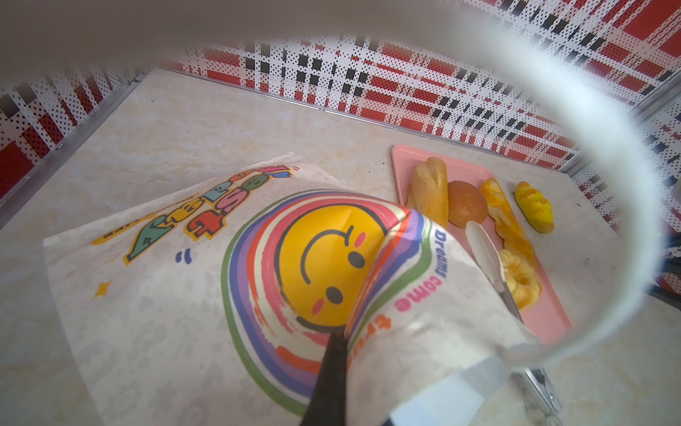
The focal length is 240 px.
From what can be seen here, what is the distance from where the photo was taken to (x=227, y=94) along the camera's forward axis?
0.492m

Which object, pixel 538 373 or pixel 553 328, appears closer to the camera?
pixel 538 373

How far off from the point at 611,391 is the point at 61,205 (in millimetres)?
766

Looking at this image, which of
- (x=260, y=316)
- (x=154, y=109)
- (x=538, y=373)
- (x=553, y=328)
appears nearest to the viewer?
(x=260, y=316)

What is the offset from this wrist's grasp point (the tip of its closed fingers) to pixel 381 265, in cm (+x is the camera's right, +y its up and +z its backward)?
(1.6, 2.9, -0.9)

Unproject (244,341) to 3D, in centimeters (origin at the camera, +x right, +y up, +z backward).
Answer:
(-4.8, -5.8, -11.3)

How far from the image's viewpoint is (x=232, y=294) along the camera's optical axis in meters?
0.125

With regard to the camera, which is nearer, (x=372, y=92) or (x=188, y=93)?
(x=188, y=93)

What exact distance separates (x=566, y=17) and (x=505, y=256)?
19.07 inches

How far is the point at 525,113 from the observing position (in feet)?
2.151

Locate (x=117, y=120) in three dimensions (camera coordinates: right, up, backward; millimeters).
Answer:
(-358, 133, -374)

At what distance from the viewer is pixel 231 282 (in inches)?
5.04

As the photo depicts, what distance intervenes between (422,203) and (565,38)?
49.0 centimetres

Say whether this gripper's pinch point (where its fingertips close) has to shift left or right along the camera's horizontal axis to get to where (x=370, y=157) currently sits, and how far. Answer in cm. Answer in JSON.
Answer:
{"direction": "right", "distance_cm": 5.4}

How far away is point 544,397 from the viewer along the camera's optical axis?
0.295 m

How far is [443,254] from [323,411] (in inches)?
2.86

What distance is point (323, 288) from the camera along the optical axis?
0.398ft

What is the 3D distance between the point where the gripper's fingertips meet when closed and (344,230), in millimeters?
55

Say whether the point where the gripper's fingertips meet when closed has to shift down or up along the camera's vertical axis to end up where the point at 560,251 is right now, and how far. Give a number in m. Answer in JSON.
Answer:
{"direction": "down", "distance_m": 0.029}

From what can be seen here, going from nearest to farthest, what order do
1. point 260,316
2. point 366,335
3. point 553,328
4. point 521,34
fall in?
point 366,335
point 260,316
point 553,328
point 521,34

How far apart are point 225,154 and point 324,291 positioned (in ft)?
1.169

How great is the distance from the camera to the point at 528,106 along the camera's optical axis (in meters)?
0.643

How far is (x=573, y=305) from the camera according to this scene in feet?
1.393

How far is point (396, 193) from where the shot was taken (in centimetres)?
46.1

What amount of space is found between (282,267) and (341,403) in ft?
0.242

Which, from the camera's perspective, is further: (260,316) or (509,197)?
(509,197)

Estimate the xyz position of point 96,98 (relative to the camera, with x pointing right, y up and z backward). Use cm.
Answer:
(-45.1, 19.0, -43.2)
